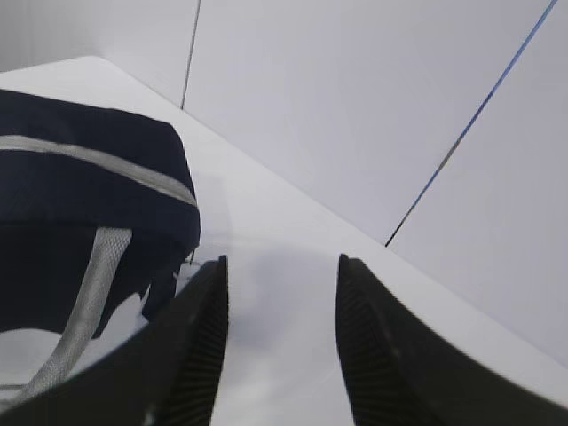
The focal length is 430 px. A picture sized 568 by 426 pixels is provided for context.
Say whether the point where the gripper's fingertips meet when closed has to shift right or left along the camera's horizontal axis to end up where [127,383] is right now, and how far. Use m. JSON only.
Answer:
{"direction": "left", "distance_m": 0.023}

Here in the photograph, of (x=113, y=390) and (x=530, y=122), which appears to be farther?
(x=530, y=122)

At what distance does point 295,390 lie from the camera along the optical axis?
1.416 ft

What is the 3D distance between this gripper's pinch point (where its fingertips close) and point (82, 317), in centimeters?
19.5

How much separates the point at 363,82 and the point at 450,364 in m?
0.525

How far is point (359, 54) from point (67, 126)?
0.373 m

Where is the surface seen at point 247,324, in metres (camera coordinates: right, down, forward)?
(-0.042, 0.139, 0.473)

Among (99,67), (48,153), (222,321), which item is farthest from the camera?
(99,67)

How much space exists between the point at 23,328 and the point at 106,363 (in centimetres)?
26.6

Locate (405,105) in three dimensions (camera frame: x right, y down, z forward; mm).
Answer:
(148, -113, 541)

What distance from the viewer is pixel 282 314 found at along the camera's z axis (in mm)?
496

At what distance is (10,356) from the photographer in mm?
297

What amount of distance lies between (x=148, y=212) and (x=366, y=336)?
0.748 feet

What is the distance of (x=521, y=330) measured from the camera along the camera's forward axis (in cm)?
57.2

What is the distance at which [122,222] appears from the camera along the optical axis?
0.897ft

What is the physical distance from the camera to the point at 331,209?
0.672 meters

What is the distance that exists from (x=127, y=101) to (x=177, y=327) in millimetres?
724

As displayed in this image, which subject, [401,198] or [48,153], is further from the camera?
[401,198]

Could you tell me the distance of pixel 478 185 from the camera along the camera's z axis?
0.527m

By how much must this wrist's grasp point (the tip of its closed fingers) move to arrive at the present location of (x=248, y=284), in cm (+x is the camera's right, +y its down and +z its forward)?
(-4.2, 7.9, 39.5)

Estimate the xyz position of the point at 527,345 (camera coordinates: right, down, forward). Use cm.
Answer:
(31.4, 19.4, 57.0)

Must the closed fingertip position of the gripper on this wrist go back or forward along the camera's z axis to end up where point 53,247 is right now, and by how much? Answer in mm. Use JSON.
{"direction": "forward", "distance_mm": 139}

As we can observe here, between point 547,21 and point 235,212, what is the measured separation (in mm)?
418

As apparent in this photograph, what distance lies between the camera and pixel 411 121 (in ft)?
1.786

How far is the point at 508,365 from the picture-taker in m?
0.536

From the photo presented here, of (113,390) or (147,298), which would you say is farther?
(147,298)

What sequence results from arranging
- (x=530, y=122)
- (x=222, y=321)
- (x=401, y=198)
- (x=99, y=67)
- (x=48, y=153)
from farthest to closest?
(x=99, y=67), (x=401, y=198), (x=530, y=122), (x=48, y=153), (x=222, y=321)
